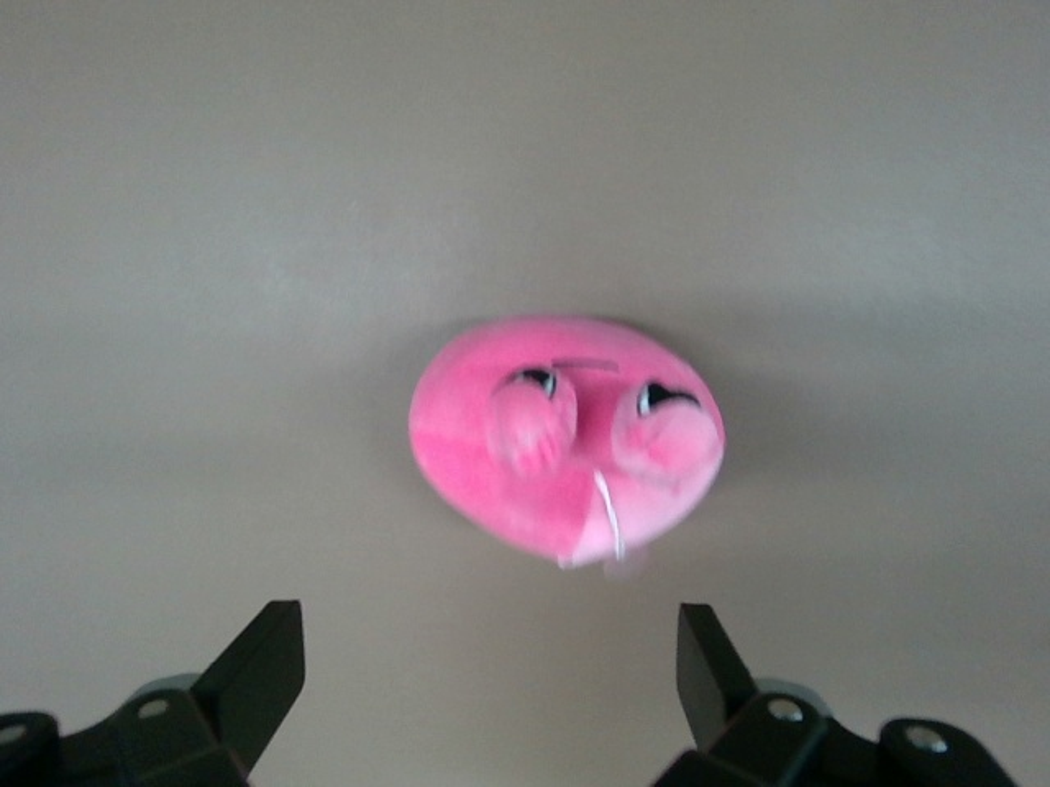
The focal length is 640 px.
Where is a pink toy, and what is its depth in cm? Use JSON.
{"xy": [563, 430], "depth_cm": 28.3}
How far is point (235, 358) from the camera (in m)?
0.464
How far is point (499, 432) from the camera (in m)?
0.284
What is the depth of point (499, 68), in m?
0.427
